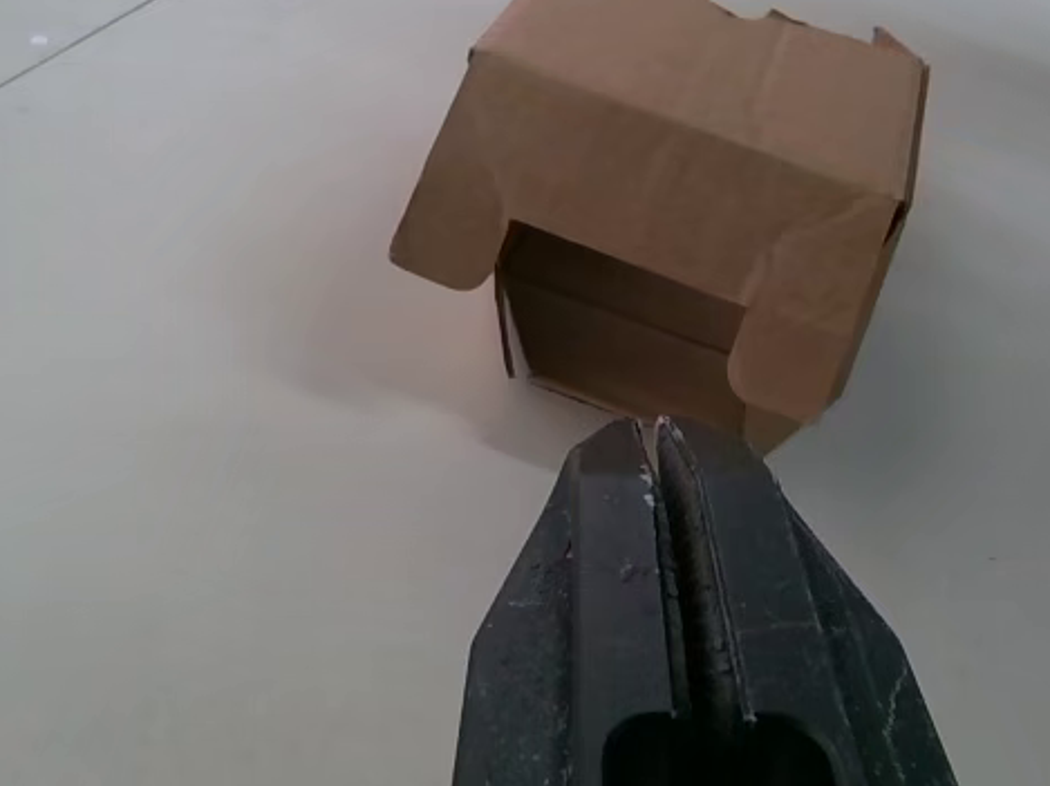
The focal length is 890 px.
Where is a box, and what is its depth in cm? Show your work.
Position in the image: (679, 175)
Endpoints: (449, 112), (885, 271)
Span in the image = sqrt((885 - 449)^2 + (271 - 112)^2) = 464 px
True span ≈ 9.7 cm
Distance from the camera = focal length * true span / span in the image = 890 * 9.7 / 464 = 18.6 cm
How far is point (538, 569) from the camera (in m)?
0.069
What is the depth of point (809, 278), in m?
0.180
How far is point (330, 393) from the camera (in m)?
0.217
